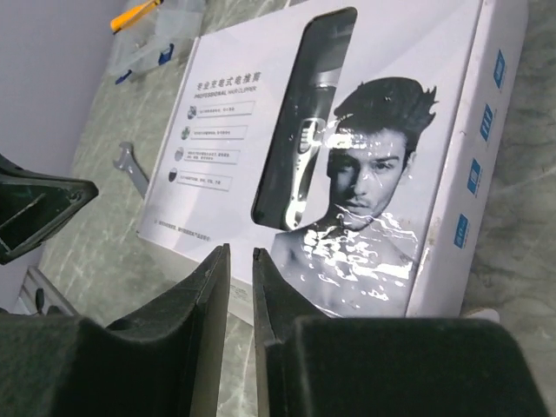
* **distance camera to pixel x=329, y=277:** 0.203m
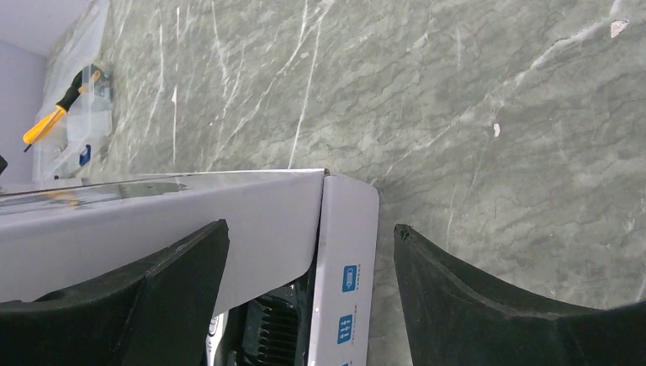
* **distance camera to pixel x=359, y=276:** 0.222m
